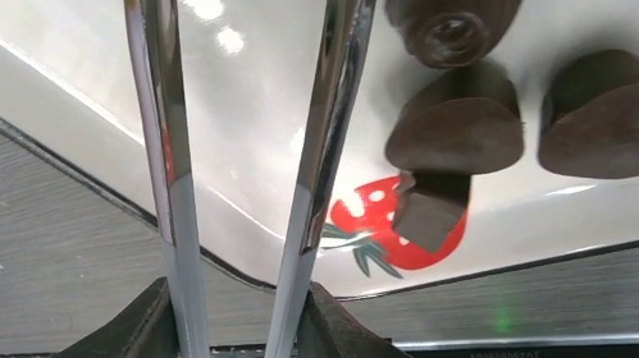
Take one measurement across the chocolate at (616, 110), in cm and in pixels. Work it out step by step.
True size ≈ 3.1 cm
Opposite edges: (616, 50), (616, 178)
Size in pixels = 178 - 50 = 128 px
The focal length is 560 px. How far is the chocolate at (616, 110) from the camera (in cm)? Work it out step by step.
Distance = focal length · true size / size in pixels = 560 · 3.1 / 128 = 13.6 cm
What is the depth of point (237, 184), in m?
0.199
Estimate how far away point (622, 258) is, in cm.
20.6
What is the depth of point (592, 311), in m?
0.245
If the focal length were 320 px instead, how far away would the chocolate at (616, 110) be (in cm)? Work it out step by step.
Distance = focal length · true size / size in pixels = 320 · 3.1 / 128 = 7.8 cm
